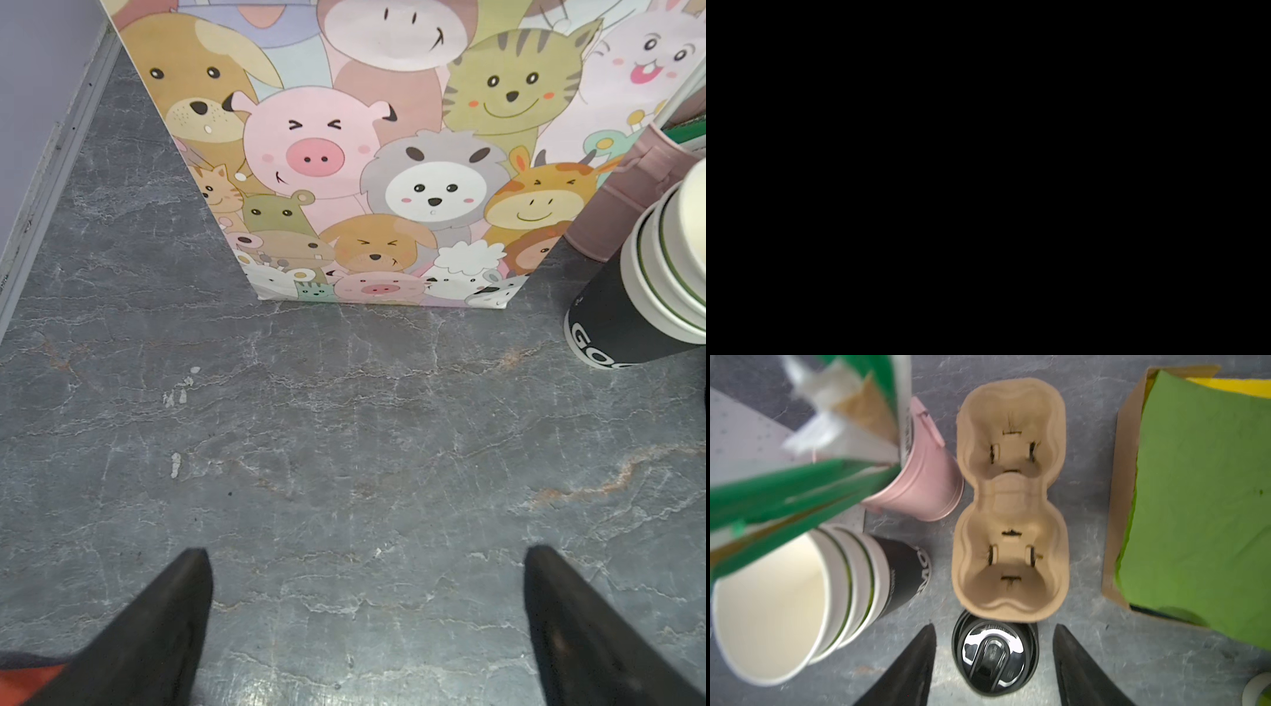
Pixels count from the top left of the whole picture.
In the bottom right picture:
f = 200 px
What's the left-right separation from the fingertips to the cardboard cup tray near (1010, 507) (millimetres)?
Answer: right 18 millimetres
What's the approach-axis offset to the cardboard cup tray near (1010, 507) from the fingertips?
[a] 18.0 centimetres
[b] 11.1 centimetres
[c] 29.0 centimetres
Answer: b
